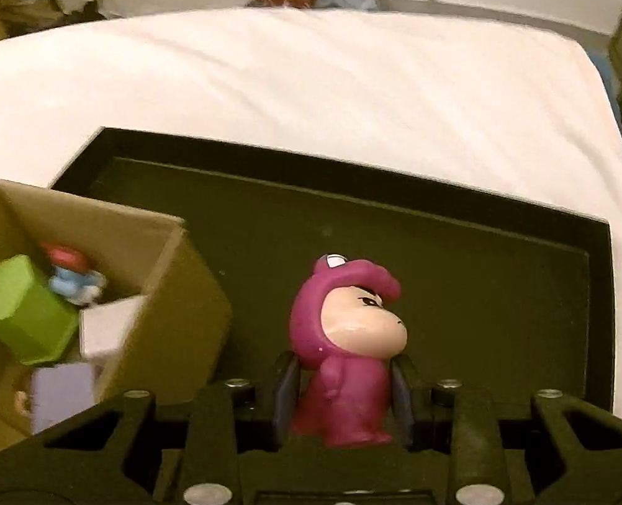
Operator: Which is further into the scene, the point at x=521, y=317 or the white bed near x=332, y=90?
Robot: the white bed near x=332, y=90
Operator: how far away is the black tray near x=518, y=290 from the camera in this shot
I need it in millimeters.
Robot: approximately 285 millimeters
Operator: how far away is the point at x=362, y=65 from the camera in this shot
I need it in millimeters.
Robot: approximately 435 millimeters
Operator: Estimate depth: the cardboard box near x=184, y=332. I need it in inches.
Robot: approximately 8.5 inches
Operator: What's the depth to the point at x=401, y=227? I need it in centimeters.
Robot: approximately 32.1 centimeters
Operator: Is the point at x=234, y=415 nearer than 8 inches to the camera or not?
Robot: yes
